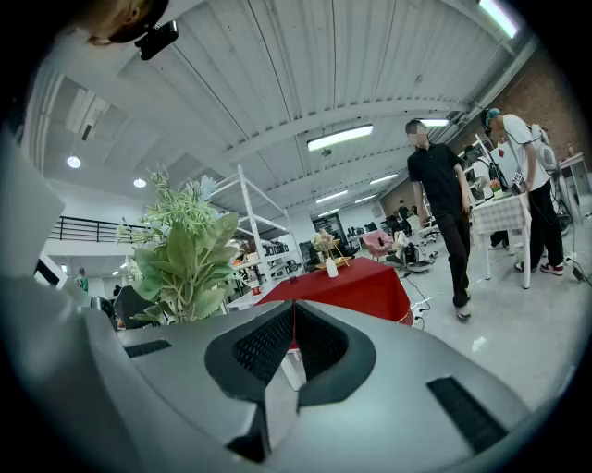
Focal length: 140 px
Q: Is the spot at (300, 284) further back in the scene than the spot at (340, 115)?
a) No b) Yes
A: a
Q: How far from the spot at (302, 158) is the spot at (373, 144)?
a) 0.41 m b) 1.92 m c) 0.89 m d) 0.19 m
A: b
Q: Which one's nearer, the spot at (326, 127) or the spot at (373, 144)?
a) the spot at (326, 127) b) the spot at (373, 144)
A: a
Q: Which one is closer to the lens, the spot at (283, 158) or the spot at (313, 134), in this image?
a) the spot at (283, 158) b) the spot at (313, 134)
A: b
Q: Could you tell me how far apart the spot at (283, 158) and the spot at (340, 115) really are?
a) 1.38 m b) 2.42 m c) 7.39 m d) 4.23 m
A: a
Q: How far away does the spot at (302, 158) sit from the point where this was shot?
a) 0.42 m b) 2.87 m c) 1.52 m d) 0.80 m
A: b
